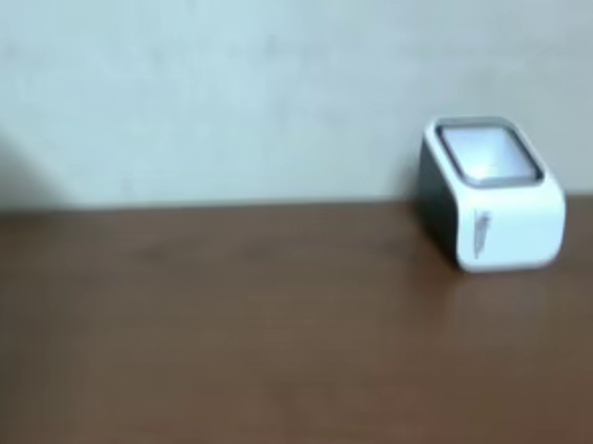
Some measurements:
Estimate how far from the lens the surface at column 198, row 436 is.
13.7 inches
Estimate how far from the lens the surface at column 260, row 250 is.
21.7 inches
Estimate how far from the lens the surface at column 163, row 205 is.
24.7 inches
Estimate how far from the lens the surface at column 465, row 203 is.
19.9 inches
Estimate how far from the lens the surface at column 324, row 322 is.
17.9 inches
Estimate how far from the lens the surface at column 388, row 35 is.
23.4 inches
